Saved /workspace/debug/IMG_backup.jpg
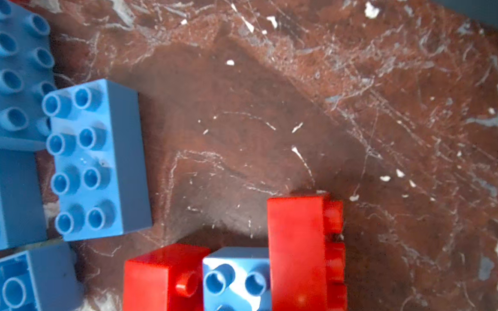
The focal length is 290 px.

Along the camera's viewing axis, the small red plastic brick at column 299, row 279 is 9.5 cm out.
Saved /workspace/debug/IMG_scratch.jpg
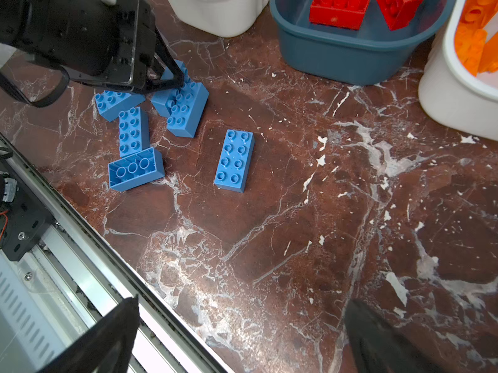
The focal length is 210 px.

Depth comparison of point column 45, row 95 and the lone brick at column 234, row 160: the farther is point column 45, row 95.
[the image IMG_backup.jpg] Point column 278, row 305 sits 9.7 cm from the camera.
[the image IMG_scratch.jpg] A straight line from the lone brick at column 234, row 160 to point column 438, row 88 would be 20.3 cm long.
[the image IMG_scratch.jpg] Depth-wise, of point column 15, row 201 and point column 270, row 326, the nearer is point column 270, row 326.
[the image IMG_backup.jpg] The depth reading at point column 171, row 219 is 14.7 cm.
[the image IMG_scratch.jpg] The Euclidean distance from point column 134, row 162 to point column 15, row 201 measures 19.7 cm.
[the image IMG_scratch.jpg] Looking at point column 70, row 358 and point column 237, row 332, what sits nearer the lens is point column 70, row 358.
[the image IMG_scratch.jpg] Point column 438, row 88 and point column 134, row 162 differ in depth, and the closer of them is point column 438, row 88.
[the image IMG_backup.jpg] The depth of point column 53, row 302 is 14.5 cm.
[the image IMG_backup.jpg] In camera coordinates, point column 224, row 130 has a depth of 14.0 cm.
